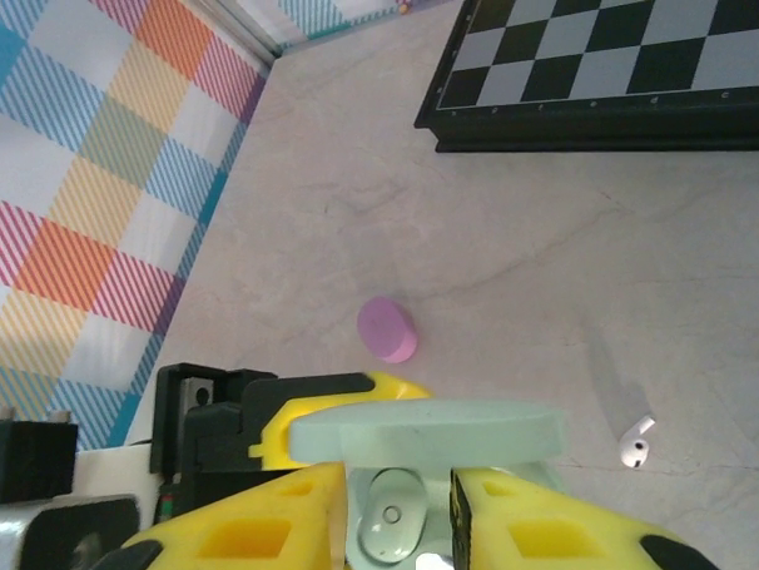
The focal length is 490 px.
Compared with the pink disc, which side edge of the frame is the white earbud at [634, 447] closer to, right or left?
right
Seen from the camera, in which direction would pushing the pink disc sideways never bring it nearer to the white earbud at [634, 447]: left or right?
left
